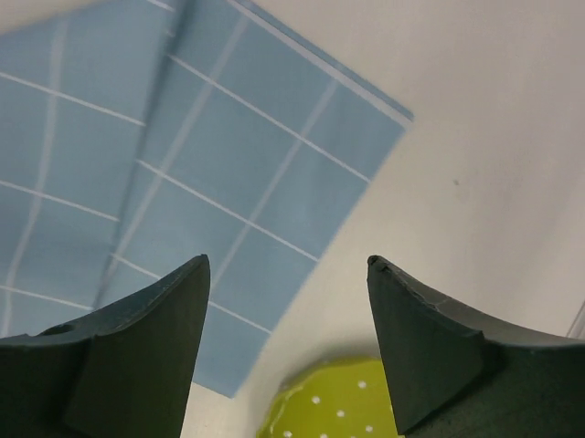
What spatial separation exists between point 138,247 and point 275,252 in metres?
0.115

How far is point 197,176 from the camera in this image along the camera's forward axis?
28.6cm

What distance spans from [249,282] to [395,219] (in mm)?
139

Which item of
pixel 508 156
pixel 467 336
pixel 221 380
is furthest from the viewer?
pixel 221 380

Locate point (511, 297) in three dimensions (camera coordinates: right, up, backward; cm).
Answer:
(21.5, -7.5, -34.7)

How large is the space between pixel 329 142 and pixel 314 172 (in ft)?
0.089

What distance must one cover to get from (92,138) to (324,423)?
0.335 meters

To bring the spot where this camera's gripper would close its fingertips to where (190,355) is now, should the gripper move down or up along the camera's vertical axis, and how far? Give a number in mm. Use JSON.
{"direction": "down", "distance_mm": 29}

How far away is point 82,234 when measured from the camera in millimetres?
288

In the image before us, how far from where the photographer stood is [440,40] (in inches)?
10.91

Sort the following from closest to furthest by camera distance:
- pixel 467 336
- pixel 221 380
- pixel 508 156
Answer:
pixel 467 336
pixel 508 156
pixel 221 380

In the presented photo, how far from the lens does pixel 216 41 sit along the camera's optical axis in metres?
0.262

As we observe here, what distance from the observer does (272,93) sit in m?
0.275

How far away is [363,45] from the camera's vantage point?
273 millimetres

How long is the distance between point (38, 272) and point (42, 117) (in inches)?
4.97

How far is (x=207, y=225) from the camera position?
29.8cm

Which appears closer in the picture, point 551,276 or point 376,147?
point 376,147

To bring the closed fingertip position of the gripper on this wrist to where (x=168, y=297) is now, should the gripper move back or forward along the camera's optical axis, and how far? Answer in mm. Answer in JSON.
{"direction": "back", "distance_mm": 51}

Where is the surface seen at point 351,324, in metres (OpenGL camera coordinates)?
(0.056, -0.099, -0.338)

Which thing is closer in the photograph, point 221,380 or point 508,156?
point 508,156

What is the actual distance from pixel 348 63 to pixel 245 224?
15.2 cm

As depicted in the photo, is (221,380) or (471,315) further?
(221,380)

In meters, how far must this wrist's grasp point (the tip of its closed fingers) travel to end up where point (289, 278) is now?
0.173

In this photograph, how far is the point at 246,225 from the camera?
0.989 feet

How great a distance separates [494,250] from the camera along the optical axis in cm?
33.1

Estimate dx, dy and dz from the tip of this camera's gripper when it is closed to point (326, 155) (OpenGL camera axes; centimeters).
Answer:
(3.0, 7.0, -14.3)

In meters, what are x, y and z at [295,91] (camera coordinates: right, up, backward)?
(0.003, 0.100, -0.277)
